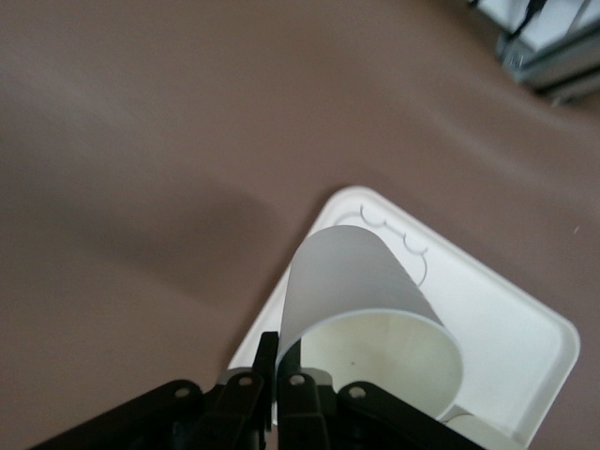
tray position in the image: (553, 337)
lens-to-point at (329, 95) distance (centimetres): 31.7
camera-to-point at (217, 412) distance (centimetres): 9.5
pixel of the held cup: (360, 308)
